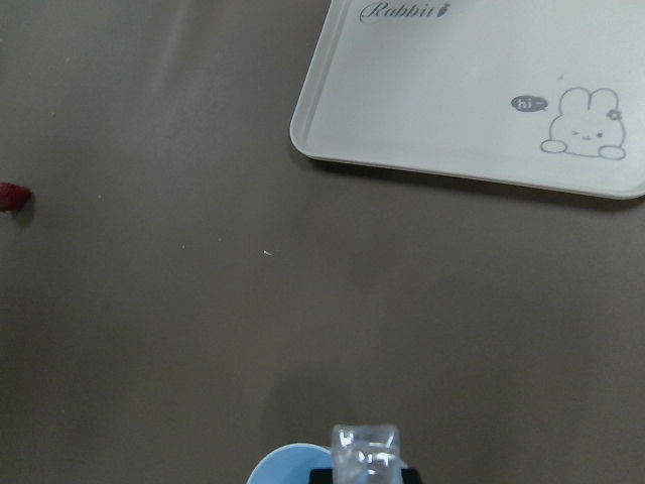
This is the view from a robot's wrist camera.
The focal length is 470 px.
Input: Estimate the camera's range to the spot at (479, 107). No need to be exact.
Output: The depth is 16 in.
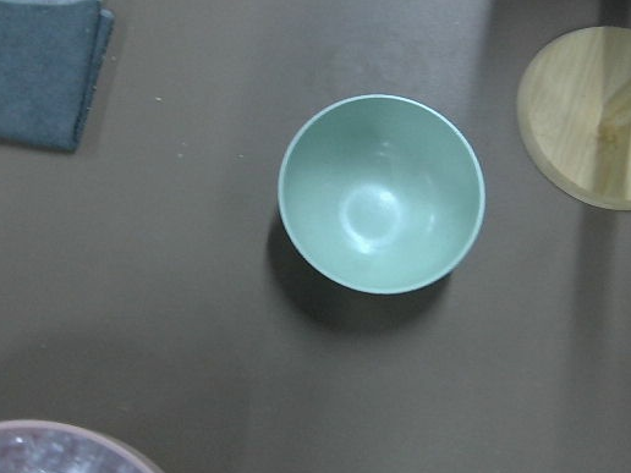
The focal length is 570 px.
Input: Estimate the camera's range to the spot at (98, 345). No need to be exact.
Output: The depth is 16 in.
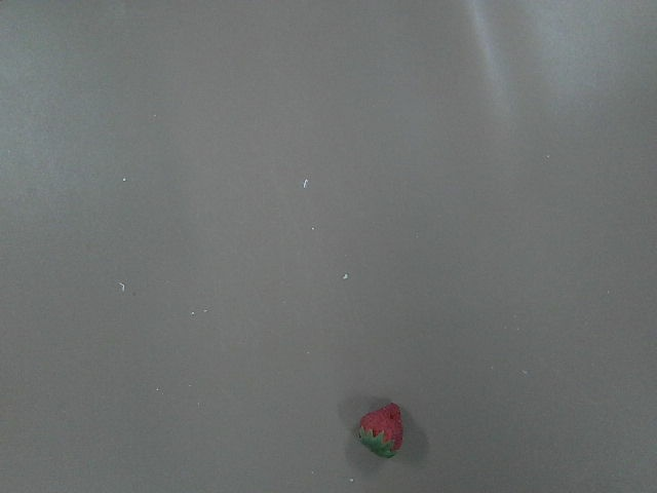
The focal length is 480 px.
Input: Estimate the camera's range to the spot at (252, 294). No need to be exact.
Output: The depth is 15 in.
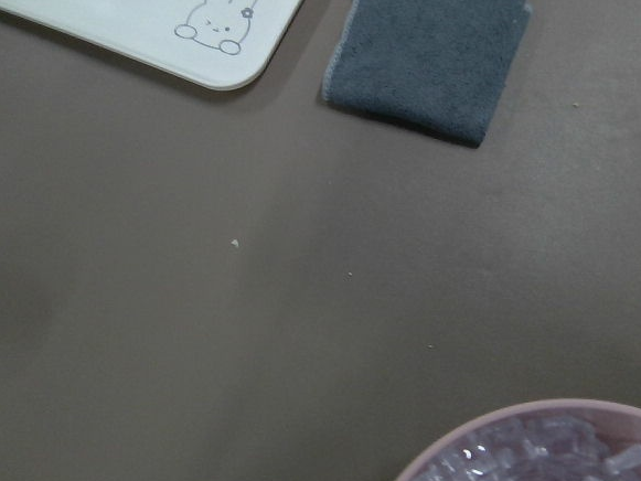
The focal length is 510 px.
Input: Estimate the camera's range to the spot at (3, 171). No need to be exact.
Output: The depth is 16 in.
